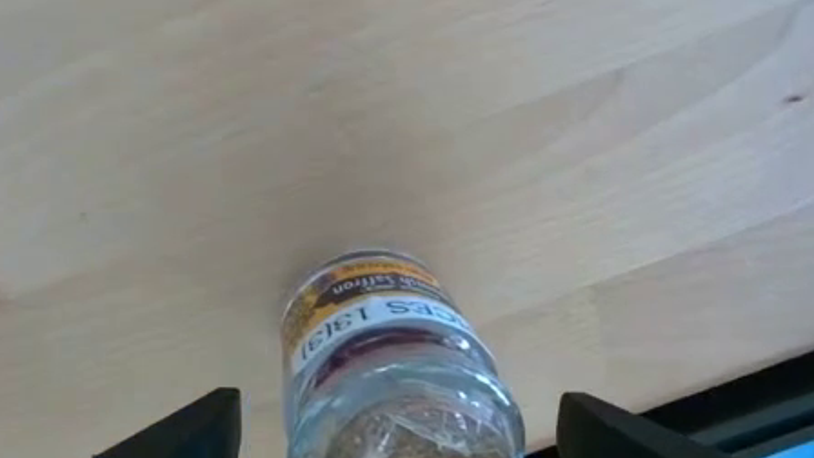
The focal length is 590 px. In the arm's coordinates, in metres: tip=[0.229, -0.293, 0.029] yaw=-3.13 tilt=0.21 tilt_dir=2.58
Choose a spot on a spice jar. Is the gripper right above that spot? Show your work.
Spice jar: pixel (391, 408)
Going straight down, the gripper lands at: (397, 415)
Error right in the image ≈ -0.007 m
Error up in the image ≈ 0.015 m
Image right, in the arm's axes = (cos(yaw), sin(yaw)) = (cos(-3.13), sin(-3.13)) = (-1.000, -0.012)
Image up, in the arm's axes = (-sin(yaw), cos(yaw)) = (0.012, -1.000)
Move = error right * image right + error up * image up = -0.007 * (-1.000, -0.012) + 0.015 * (0.012, -1.000) = (0.007, -0.015) m
Goal = tip + move = (0.229, -0.293) + (0.007, -0.015) = (0.236, -0.308) m
Length of the move = sqrt(0.007^2 + (-0.015)^2) = 0.017 m
Lined up (within 0.02 m)? 0.017 < 0.02, so yes
